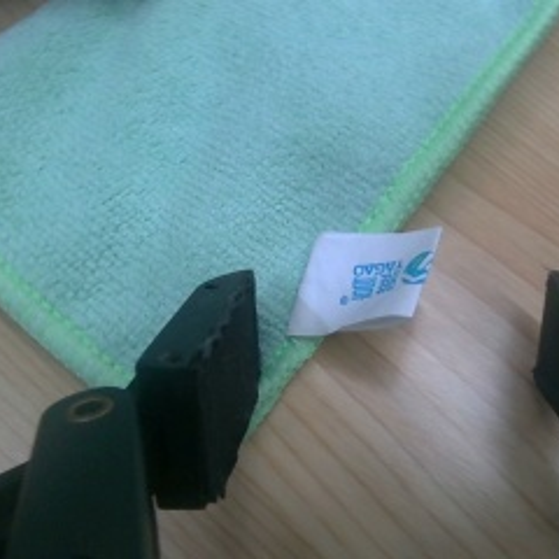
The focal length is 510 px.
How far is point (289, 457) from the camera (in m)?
0.103
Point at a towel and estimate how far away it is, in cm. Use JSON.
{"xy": [131, 157], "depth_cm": 11.4}
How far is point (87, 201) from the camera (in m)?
0.108
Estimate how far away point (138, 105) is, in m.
0.121
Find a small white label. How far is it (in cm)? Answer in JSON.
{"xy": [369, 269], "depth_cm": 9.5}
